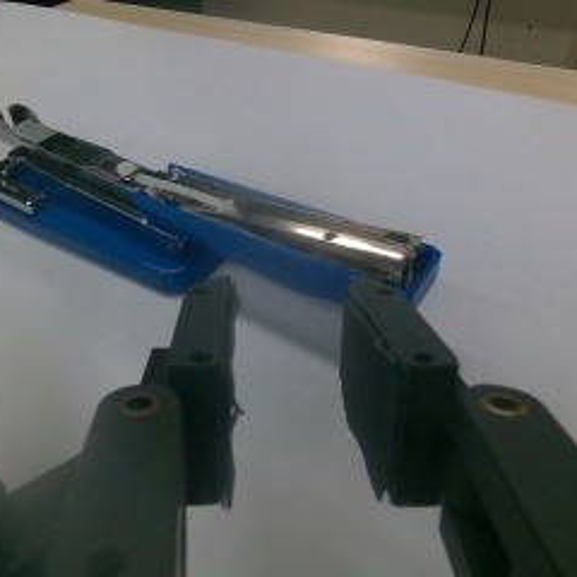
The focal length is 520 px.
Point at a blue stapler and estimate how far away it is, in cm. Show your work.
Pixel: (159, 222)
Opposite edges: (183, 289), (219, 179)
Apparent span = √((219 − 183)² + (289 − 179)²) = 116 px
True span ≈ 4.4 cm
Depth = focal length × true span ÷ apparent span = 520 × 4.4 ÷ 116 = 19.7 cm
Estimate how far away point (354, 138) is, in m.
0.276
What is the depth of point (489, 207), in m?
0.224
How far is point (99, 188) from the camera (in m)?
0.220
